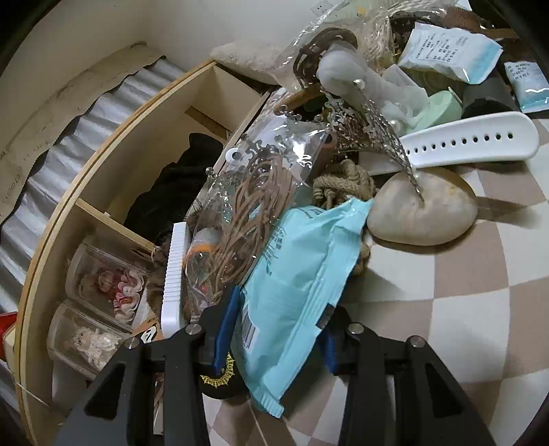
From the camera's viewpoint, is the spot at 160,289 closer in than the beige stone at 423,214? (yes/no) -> no
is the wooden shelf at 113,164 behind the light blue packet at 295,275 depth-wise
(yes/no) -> yes
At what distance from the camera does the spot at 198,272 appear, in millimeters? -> ~157 mm
